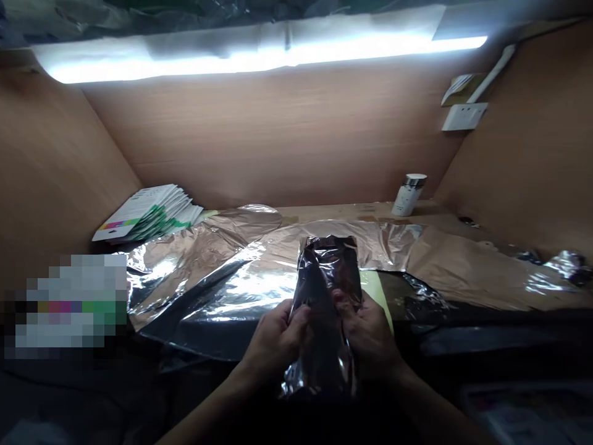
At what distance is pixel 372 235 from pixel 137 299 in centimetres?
64.9

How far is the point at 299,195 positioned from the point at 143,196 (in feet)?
1.859

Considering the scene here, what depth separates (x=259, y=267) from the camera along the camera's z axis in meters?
0.511

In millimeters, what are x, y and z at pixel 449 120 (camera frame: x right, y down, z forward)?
(461, -408, 609)

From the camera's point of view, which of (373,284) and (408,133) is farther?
(408,133)

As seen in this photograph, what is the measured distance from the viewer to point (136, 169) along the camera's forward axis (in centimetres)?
72.5

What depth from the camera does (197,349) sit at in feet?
1.139

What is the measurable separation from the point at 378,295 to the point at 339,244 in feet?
0.676

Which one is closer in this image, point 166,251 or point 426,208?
point 166,251

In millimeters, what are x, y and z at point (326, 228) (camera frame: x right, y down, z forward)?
(100, 28, 658)

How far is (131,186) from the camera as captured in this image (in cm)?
66.6

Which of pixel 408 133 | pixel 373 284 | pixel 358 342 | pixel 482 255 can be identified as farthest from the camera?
pixel 408 133

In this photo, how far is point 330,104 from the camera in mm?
570

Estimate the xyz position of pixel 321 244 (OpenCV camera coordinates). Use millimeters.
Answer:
(42, 50, 340)

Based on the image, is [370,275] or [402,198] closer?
[370,275]

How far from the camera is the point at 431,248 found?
21.20 inches

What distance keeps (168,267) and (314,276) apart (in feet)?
1.343

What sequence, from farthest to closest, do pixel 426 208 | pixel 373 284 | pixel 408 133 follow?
pixel 426 208
pixel 408 133
pixel 373 284

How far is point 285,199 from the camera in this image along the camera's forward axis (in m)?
0.811

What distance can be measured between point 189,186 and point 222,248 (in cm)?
43.0

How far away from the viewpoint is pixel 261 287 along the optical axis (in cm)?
45.0

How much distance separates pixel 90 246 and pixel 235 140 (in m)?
0.615

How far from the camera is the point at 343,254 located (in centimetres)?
33.8
